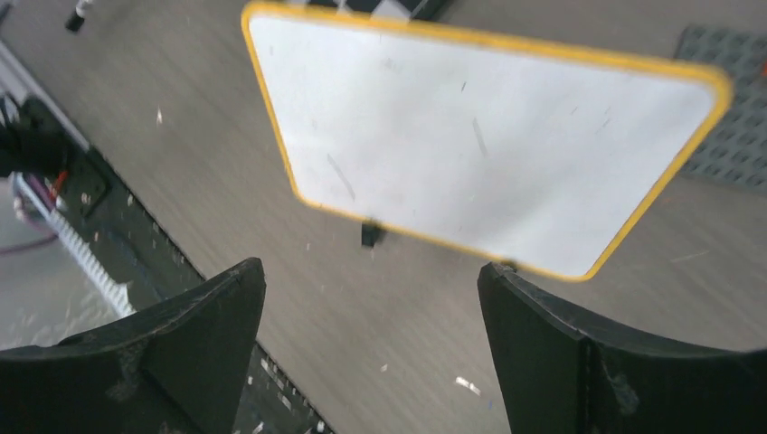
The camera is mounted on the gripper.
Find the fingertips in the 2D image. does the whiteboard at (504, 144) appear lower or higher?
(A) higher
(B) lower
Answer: A
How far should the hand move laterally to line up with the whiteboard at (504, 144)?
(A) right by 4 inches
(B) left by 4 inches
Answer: A
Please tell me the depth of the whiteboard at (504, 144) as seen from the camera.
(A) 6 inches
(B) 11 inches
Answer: B
